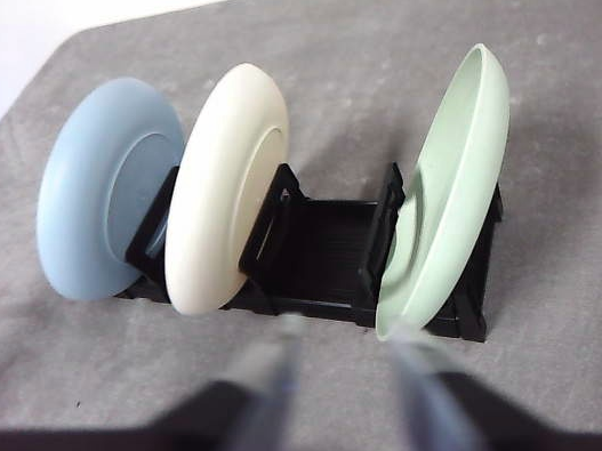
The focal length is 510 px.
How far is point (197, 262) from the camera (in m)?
0.33
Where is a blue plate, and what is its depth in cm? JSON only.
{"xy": [120, 143], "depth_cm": 40.5}
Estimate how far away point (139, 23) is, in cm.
89.1
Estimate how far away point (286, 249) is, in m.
0.47
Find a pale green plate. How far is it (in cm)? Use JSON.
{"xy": [442, 214], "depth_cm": 25.7}
